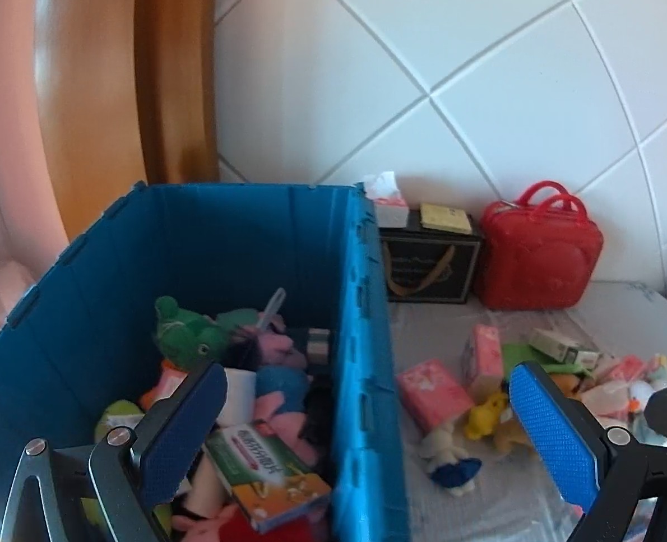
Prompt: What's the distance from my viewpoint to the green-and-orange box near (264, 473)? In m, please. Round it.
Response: about 0.31 m

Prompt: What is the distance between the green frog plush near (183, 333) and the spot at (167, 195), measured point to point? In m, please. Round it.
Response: about 0.26 m

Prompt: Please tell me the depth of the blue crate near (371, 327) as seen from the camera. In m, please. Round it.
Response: about 0.28 m

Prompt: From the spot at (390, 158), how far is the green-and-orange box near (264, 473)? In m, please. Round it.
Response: about 0.63 m

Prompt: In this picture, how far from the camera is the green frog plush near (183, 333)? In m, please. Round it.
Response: about 0.45 m

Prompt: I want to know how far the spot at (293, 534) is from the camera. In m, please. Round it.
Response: about 0.25 m

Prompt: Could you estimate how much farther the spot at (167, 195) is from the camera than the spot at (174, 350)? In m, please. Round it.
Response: about 0.11 m

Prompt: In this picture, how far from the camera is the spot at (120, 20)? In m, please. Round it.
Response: about 0.40 m

